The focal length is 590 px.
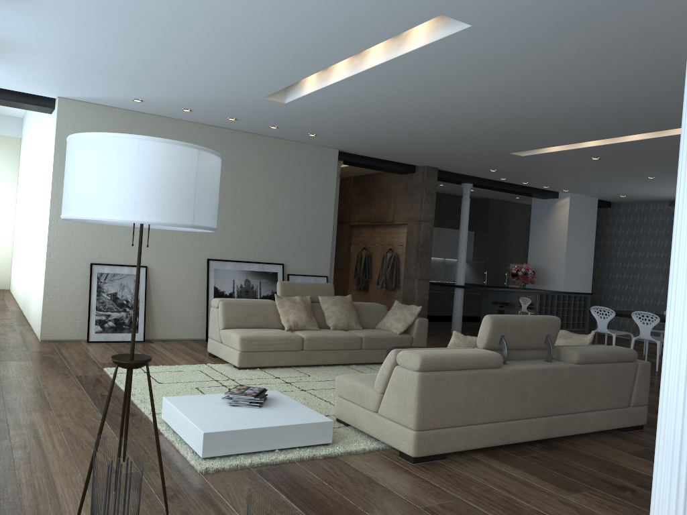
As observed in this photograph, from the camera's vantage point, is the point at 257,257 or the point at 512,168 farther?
the point at 512,168

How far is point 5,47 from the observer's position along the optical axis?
552cm

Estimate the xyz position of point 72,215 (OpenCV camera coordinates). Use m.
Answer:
(-1.16, -0.18, 2.54)

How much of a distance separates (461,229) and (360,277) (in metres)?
2.19

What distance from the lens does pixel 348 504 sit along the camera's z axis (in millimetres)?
3092

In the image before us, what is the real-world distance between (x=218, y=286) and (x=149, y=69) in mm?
3358

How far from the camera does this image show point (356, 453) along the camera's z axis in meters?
3.92

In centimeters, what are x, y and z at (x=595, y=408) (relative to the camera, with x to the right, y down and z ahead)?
(200, 119, 472)

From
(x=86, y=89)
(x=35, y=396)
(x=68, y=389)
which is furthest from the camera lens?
(x=86, y=89)

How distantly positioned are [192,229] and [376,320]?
16.3 ft

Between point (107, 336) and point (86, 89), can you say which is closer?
point (86, 89)

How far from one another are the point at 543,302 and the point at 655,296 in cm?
252

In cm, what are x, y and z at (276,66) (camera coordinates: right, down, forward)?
(-62, -176, 547)

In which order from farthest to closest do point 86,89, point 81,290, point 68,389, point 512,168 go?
1. point 512,168
2. point 81,290
3. point 86,89
4. point 68,389

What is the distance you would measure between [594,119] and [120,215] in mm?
5612

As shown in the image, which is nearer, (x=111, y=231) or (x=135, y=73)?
(x=135, y=73)

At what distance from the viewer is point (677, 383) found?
1.97 metres

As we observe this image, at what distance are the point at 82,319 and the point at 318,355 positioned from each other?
3.11 meters

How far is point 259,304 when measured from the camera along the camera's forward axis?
7.06 meters

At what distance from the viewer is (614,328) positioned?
13291 mm

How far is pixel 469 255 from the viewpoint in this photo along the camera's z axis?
1457 cm

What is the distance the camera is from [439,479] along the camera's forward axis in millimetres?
3561

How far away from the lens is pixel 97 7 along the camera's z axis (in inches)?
173
